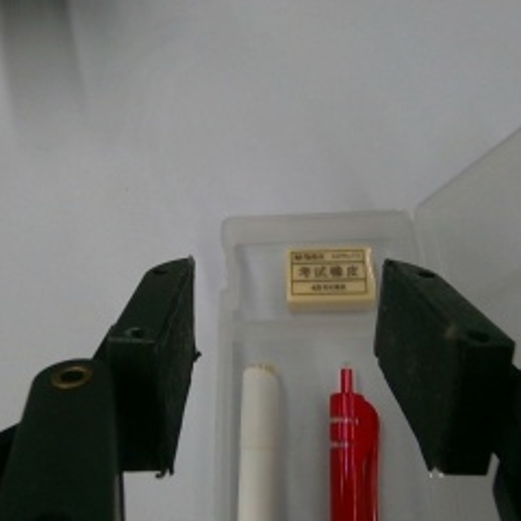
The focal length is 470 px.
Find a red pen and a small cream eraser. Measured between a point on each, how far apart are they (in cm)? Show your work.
Red pen: at (354, 417), depth ≈ 15.4 cm
Small cream eraser: at (328, 272), depth ≈ 17.3 cm
Gap in the image plane ≈ 4.7 cm
Depth gap = 17.3 - 15.4 = 1.9 cm
Straight-line distance = sqrt(gap in the image plane^2 + depth gap^2) = sqrt(4.7^2 + 1.9^2) = 5.1 cm
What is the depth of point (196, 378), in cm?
17.6
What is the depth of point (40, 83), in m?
0.251
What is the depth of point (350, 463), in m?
0.148
